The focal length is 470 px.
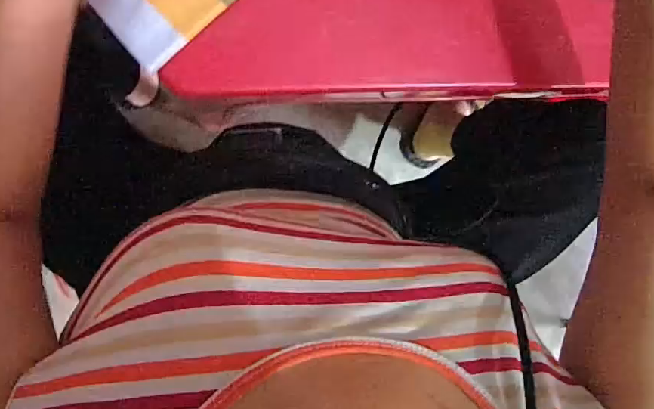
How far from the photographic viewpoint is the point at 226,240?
0.702ft

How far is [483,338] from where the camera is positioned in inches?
8.69

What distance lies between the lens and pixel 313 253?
22.4 cm

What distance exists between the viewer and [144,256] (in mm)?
205

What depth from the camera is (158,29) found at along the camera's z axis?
28.8 centimetres

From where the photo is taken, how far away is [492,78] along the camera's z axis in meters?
0.35

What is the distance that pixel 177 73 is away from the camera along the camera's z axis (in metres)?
0.31

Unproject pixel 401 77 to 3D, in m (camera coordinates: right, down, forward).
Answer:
(0.057, -0.094, 0.339)

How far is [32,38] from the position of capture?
18.2 centimetres

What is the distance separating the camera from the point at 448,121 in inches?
30.13
